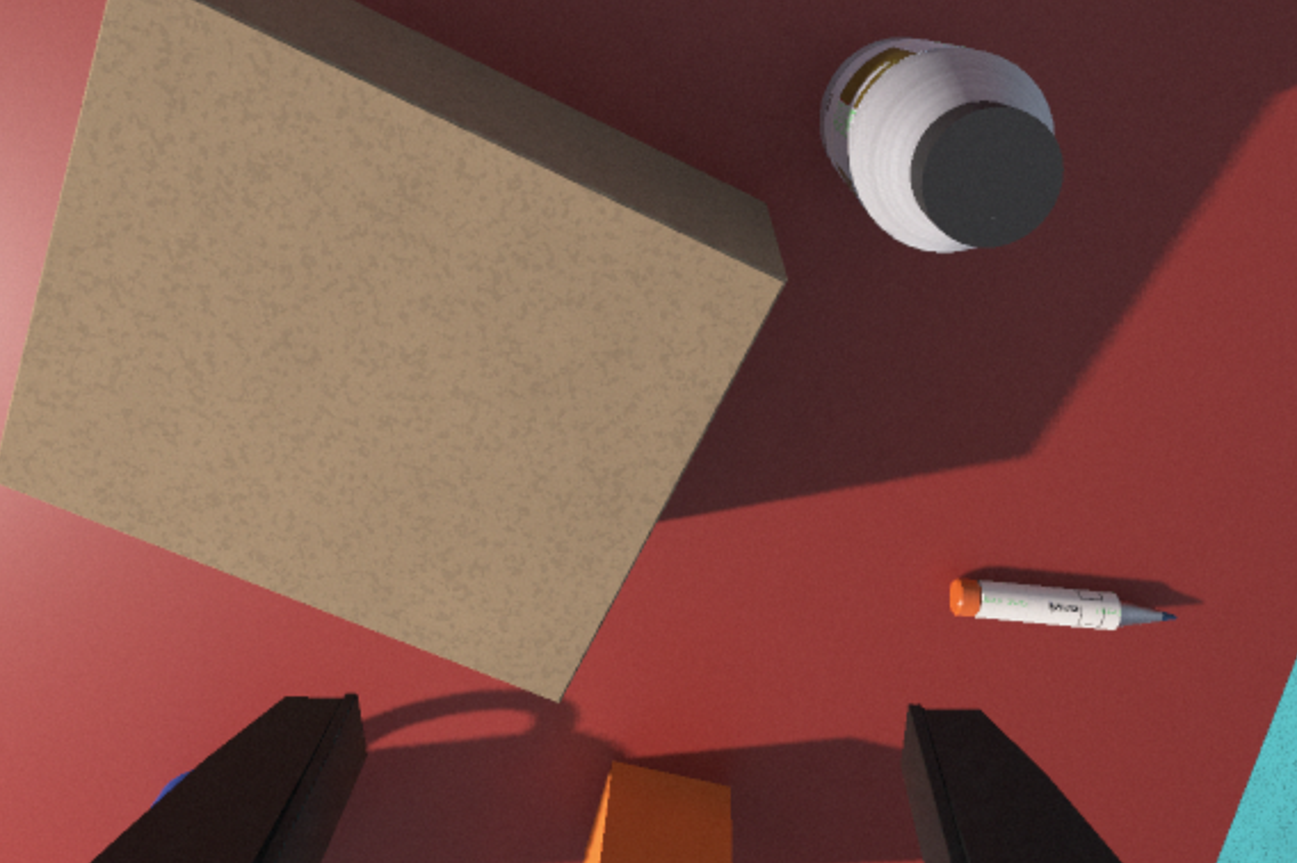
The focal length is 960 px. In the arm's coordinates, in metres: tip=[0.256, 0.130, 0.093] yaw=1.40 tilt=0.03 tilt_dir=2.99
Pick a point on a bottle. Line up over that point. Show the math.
Bottle: at (941, 142)
Where the gripper would land: (663, 438)
Offset right in the picture ≈ 0.059 m
Offset up in the picture ≈ 0.079 m
Picture right, in the arm's axes = (cos(yaw), sin(yaw)) = (cos(1.40), sin(1.40)) = (0.170, 0.985)
Picture up, in the arm's axes = (-sin(yaw), cos(yaw)) = (-0.985, 0.170)
Move = offset right · picture right + offset up · picture up = 0.059 · (0.170, 0.985) + 0.079 · (-0.985, 0.170) = (-0.068, 0.072) m
Goal = tip + move = (0.256, 0.130) + (-0.068, 0.072) = (0.188, 0.202) m
Distance to move = √((-0.068)² + 0.072²) = 0.099 m
Lined up before the move (within 0.02 m)? 0.099 ≥ 0.02, so no
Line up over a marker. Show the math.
Marker: at (1049, 606)
Where the gripper would land: (663, 438)
Offset right in the picture ≈ 0.142 m
Offset up in the picture ≈ -0.105 m
Picture right, in the arm's axes = (cos(yaw), sin(yaw)) = (cos(1.40), sin(1.40)) = (0.170, 0.985)
Picture up, in the arm's axes = (-sin(yaw), cos(yaw)) = (-0.985, 0.170)
Move = offset right · picture right + offset up · picture up = 0.142 · (0.170, 0.985) + (-0.105) · (-0.985, 0.170) = (0.128, 0.122) m
Goal = tip + move = (0.256, 0.130) + (0.128, 0.122) = (0.384, 0.252) m
Distance to move = √(0.128² + 0.122²) = 0.177 m
Lined up before the move (within 0.02 m)? 0.177 ≥ 0.02, so no
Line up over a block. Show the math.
Block: at (658, 848)
Where the gripper would land: (663, 438)
Offset right in the picture ≈ -0.004 m
Offset up in the picture ≈ -0.202 m
Picture right, in the arm's axes = (cos(yaw), sin(yaw)) = (cos(1.40), sin(1.40)) = (0.170, 0.985)
Picture up, in the arm's axes = (-sin(yaw), cos(yaw)) = (-0.985, 0.170)
Move = offset right · picture right + offset up · picture up = -0.004 · (0.170, 0.985) + (-0.202) · (-0.985, 0.170) = (0.198, -0.038) m
Goal = tip + move = (0.256, 0.130) + (0.198, -0.038) = (0.454, 0.092) m
Distance to move = √(0.198² + (-0.038)²) = 0.202 m
Lined up before the move (within 0.02 m)? 0.202 ≥ 0.02, so no
